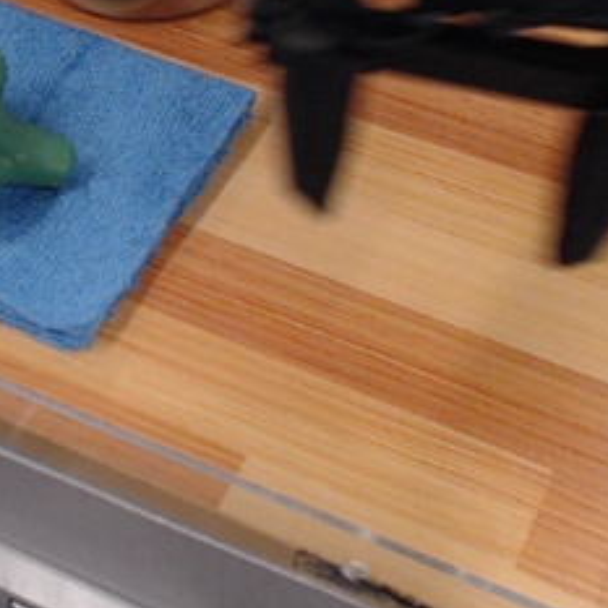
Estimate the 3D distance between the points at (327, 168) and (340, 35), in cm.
3.6
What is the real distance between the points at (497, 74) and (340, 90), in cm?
3.2
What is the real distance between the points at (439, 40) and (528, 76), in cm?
2.0
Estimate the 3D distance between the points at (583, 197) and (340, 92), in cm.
5.5
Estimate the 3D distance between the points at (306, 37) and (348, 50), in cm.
1.0
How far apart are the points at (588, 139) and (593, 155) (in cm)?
1.0
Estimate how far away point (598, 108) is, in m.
0.32
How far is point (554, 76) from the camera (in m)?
0.32
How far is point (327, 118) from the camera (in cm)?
33.0
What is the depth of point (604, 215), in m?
0.33
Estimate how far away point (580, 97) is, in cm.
32.3
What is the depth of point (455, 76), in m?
0.33
